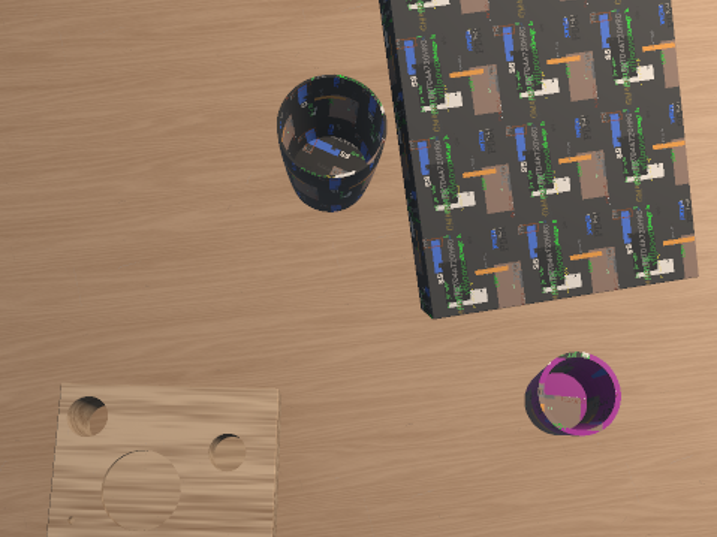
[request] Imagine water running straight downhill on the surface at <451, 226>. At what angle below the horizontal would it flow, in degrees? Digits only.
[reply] 20
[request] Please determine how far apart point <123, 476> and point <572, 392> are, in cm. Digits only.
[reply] 28.8
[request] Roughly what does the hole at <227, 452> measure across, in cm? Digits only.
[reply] 2.2
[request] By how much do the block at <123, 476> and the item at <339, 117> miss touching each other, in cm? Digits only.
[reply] 12.5
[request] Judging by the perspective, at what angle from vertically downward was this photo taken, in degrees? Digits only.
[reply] 14
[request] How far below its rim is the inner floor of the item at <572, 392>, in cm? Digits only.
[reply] 5.0
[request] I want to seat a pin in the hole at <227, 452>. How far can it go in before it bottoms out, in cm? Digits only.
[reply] 3.3
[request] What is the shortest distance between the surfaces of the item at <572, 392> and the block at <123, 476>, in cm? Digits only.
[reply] 15.6
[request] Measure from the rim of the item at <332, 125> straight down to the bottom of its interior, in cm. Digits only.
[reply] 8.3
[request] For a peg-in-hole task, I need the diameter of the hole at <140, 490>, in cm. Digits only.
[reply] 4.5
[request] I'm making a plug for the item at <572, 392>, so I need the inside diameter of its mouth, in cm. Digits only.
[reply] 4.4
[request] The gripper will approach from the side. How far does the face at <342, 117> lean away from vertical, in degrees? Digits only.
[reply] 5
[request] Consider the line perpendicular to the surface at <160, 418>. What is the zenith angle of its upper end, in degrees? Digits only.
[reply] 0
